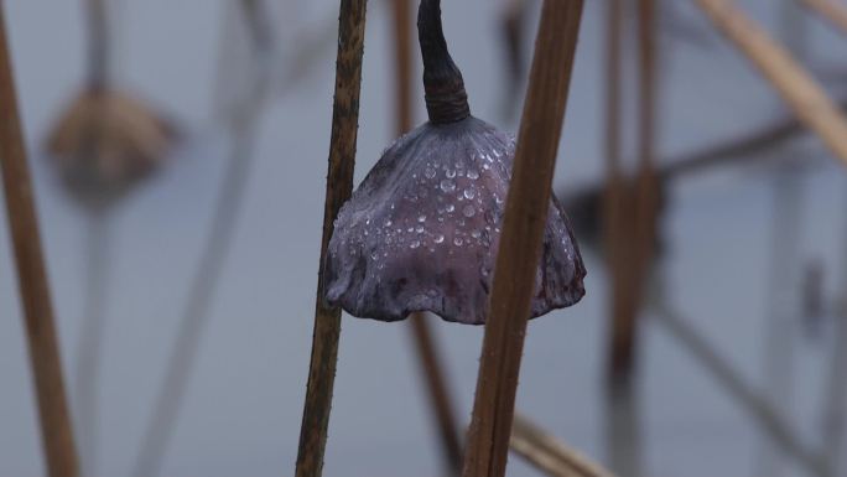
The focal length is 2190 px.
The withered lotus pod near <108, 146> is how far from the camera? 1.55 metres
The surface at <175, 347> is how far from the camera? 1.36 metres
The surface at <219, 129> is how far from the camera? 1.64 metres
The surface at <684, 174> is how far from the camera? 1.52 metres
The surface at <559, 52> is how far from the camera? 0.59 metres
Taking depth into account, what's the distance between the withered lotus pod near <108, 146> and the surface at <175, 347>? 0.24 metres
